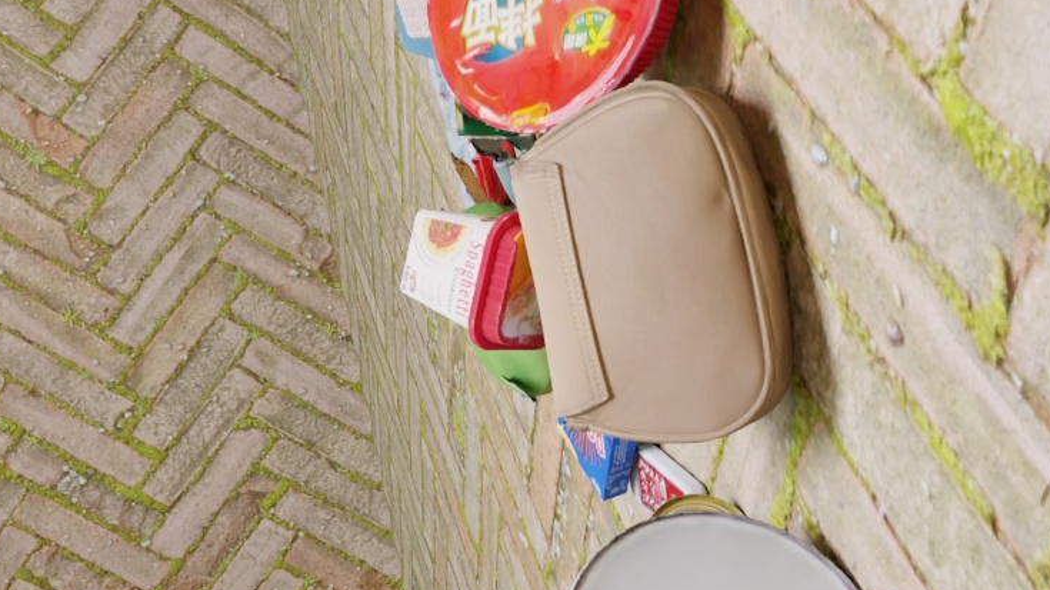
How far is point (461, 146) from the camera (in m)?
1.317
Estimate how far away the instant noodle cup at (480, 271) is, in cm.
111.1
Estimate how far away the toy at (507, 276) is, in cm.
124.6
